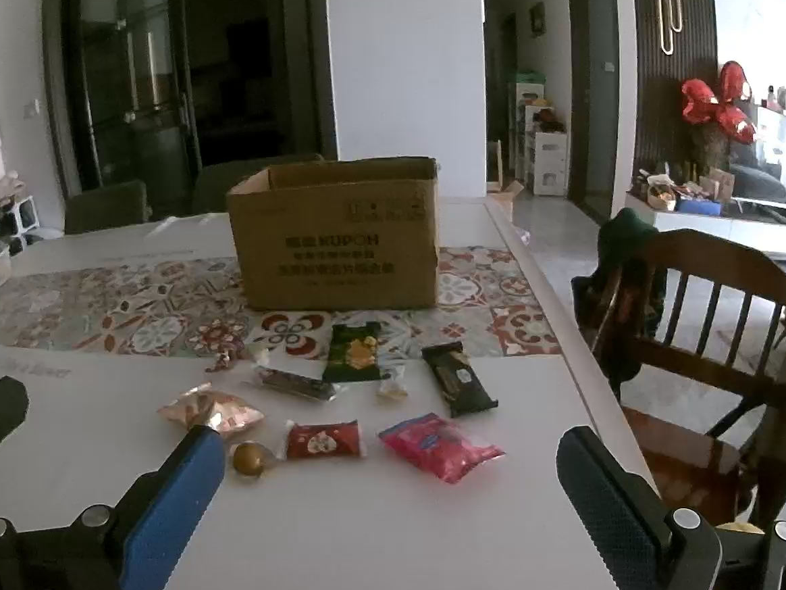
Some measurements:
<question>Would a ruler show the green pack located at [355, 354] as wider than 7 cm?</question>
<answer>No.</answer>
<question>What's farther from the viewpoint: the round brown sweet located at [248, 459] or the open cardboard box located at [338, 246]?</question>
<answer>I think the open cardboard box.</answer>
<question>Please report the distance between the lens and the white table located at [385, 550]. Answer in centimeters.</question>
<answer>I'd say 22.6 cm.</answer>
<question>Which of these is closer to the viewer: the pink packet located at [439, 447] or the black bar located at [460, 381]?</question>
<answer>the pink packet</answer>
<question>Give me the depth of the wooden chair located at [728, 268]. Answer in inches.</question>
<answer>Close to 17.9 in.</answer>
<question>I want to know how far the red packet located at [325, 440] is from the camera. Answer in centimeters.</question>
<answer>The depth is 29.2 cm.</answer>
